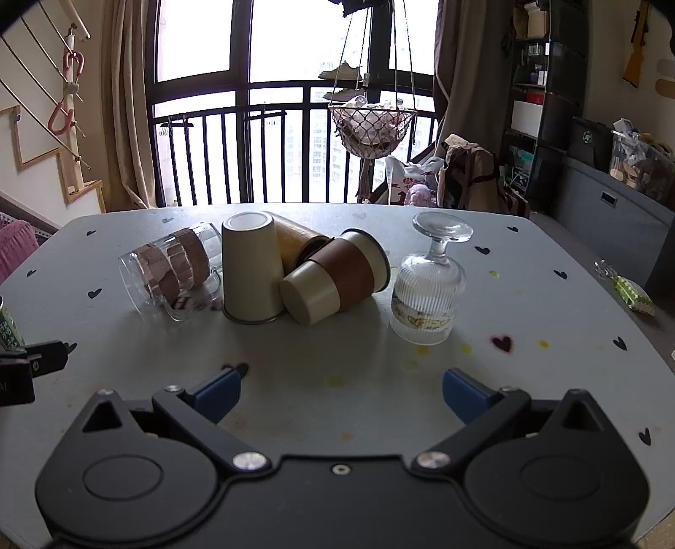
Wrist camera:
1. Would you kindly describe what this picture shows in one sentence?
A black gripper with blue-tipped fingers faces a pale table decorated with small hearts, where several cups and clear glasses are grouped together in front of a bright window with a railing.
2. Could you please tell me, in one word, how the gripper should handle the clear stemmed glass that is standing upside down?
Gently
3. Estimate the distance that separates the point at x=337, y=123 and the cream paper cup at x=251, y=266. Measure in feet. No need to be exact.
4 feet
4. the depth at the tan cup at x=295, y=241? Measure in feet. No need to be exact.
1 foot
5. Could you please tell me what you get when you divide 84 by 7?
It is 12
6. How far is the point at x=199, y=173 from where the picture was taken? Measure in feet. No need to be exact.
6 feet
